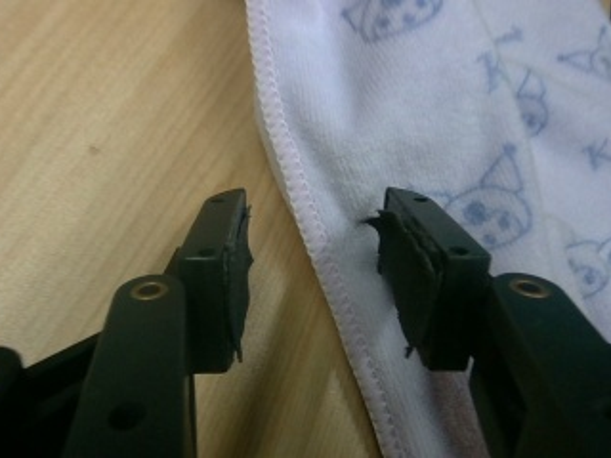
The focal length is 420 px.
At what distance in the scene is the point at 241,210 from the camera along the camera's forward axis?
9.4 cm

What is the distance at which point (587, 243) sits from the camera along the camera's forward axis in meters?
0.131

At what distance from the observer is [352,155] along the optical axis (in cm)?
11.5

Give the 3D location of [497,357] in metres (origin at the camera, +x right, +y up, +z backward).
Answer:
(0.033, -0.022, -0.073)

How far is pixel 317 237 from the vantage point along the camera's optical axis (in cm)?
10.4

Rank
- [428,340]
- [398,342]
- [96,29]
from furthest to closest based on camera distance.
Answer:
[96,29], [398,342], [428,340]

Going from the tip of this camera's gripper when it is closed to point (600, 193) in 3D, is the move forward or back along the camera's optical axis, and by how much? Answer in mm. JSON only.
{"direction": "forward", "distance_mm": 28}

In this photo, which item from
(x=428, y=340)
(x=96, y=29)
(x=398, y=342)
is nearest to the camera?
(x=428, y=340)

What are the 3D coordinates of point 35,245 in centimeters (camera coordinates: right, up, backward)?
(-6.9, -0.4, -10.2)

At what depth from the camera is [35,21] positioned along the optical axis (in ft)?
0.411

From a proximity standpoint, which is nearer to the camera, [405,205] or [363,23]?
[405,205]

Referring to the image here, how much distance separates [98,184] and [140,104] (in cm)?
2.9

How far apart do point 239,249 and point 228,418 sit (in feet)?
0.145

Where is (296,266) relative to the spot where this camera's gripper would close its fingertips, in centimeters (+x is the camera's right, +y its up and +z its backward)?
(-0.7, -0.8, 0.3)

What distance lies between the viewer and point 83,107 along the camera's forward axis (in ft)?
0.390

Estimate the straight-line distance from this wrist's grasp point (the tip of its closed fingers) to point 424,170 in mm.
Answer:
36

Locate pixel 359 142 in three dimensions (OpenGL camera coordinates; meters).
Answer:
(0.015, 0.024, -0.117)

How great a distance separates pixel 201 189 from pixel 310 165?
0.106 feet

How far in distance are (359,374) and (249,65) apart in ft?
0.341

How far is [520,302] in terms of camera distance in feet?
0.232

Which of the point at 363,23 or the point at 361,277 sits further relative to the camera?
the point at 363,23

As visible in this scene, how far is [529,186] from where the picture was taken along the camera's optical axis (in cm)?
12.3

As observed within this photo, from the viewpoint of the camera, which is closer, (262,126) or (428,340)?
(428,340)

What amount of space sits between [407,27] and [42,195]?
11.8cm

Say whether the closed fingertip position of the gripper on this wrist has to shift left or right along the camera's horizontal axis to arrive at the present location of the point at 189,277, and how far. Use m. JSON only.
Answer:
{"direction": "left", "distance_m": 0.026}

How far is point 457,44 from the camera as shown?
135mm

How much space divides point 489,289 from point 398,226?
0.026 m
